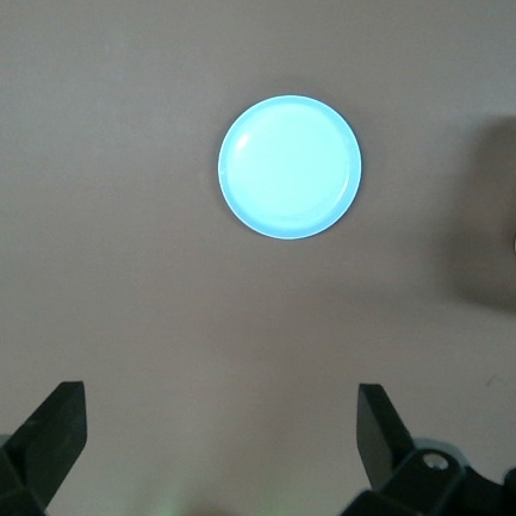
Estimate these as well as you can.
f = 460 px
- check: width of the light blue plate < 8 centimeters? Return a boolean.
- False
